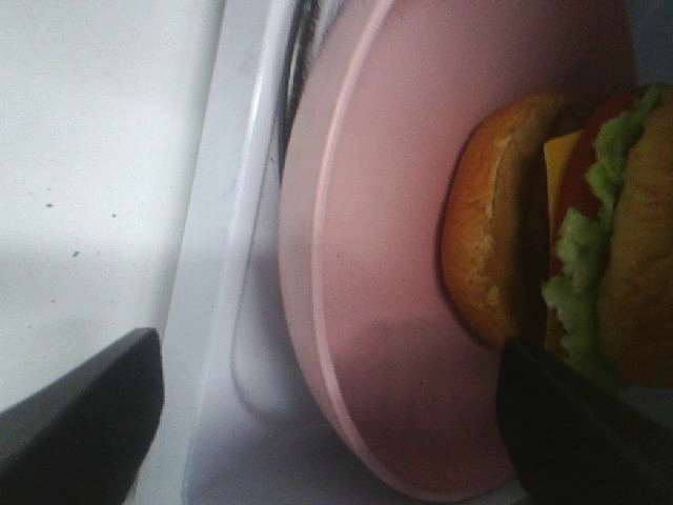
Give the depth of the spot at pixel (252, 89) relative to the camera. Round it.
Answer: It's roughly 14 centimetres from the lens.
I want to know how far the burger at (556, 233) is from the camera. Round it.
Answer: Looks like 18 centimetres.
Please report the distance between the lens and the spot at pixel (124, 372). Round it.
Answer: 10 centimetres, roughly.
